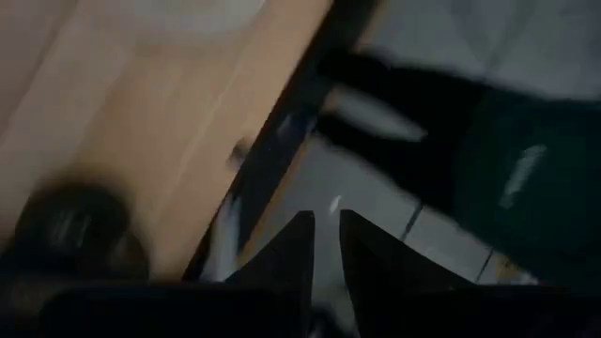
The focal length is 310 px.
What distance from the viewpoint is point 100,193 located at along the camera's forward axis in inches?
11.15

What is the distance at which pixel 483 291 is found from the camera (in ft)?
0.117

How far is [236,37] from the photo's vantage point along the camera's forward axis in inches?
12.90

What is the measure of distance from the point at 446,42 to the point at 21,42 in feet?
6.327

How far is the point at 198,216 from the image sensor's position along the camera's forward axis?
35.8 centimetres

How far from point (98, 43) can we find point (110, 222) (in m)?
0.161

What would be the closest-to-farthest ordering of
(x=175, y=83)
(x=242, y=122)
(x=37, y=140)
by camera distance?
(x=37, y=140)
(x=175, y=83)
(x=242, y=122)

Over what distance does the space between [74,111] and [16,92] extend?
3.8 cm

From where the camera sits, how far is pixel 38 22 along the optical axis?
0.234 meters

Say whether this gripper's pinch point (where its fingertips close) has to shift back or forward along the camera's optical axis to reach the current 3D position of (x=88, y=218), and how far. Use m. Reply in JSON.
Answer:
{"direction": "forward", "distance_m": 0.161}

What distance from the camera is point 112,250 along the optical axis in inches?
11.35

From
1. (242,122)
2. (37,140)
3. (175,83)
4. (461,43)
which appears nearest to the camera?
(37,140)

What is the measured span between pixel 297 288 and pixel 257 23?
0.339 meters

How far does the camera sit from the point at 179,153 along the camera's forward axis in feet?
1.069

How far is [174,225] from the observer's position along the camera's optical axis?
344 millimetres

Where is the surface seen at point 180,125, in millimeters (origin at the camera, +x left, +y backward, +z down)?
(128, -319, -49)

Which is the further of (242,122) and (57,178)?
(242,122)

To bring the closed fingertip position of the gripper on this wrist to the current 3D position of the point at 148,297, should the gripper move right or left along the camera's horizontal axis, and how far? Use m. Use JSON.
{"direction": "left", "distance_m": 0.028}

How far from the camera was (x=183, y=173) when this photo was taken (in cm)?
33.4

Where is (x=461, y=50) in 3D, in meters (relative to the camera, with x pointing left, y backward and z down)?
(-0.955, -1.809, -0.731)

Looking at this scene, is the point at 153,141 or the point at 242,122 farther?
the point at 242,122

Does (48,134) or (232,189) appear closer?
(48,134)

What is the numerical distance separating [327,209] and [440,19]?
47.85 inches

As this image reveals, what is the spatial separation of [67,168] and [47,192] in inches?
1.00

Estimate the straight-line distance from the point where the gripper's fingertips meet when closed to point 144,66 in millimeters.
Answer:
264

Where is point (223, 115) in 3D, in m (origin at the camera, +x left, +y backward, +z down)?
(0.089, -0.344, -0.064)

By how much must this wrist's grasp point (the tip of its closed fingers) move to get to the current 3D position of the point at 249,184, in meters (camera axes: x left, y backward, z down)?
(0.078, -0.279, -0.003)
